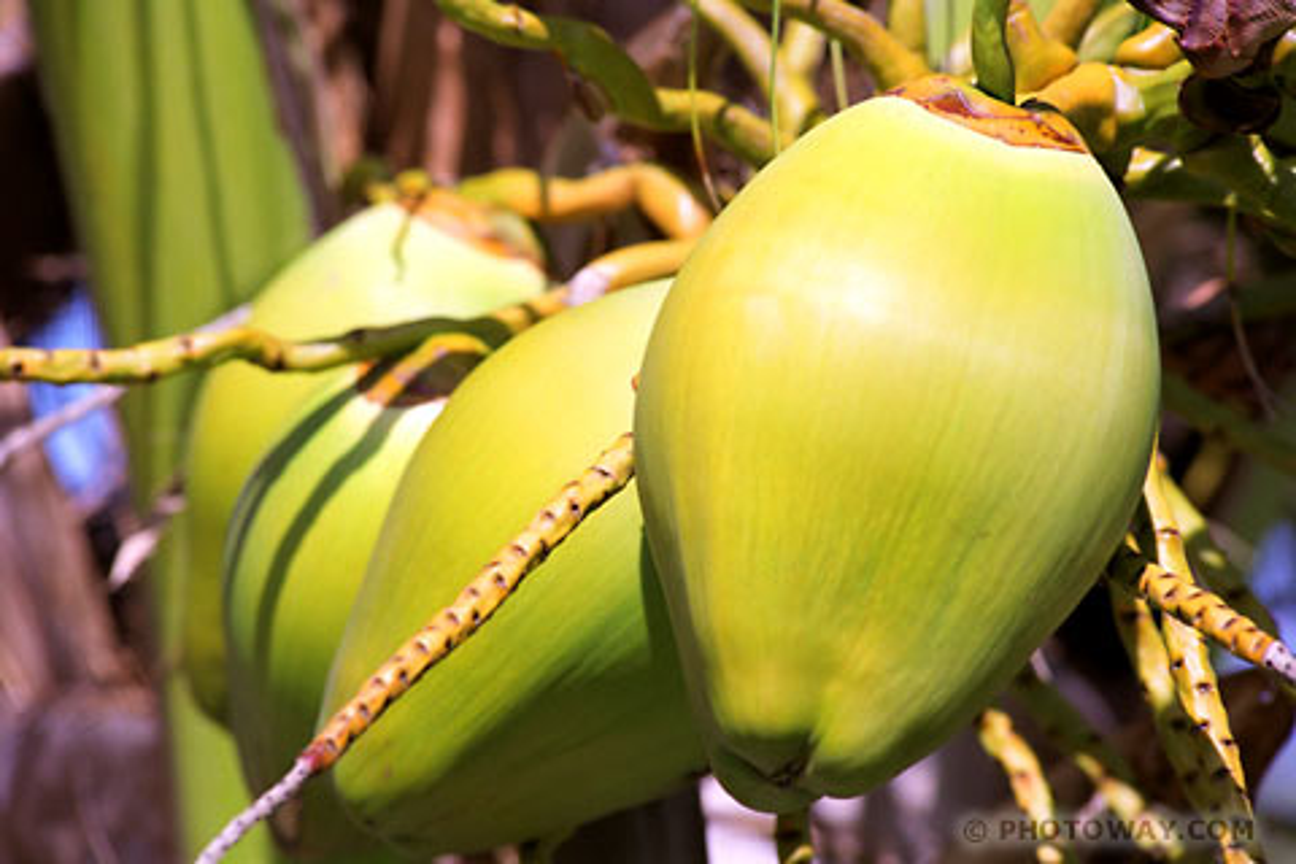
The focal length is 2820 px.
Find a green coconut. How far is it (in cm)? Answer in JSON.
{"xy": [889, 430], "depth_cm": 87.9}
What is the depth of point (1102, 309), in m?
0.903
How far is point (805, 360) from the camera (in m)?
0.886
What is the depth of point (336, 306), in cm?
120.7
